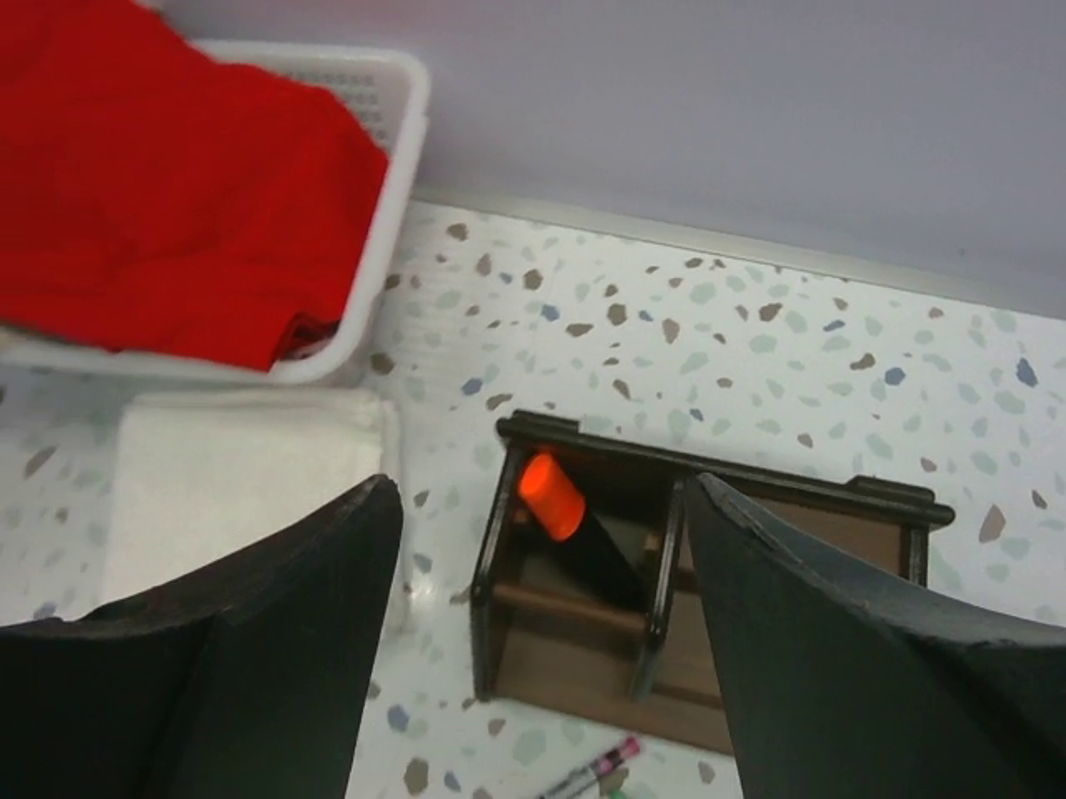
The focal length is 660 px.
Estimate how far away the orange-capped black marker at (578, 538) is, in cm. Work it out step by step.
True span ≈ 2.7 cm
Edges: (555, 555), (601, 524)
Span in the image = √((601 − 555)² + (555 − 524)²) = 55 px
Distance from the camera = focal length × true span / span in the image = 660 × 2.7 / 55 = 32.4 cm
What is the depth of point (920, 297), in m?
0.48
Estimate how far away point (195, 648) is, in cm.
6.5
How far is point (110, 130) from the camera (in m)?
0.41
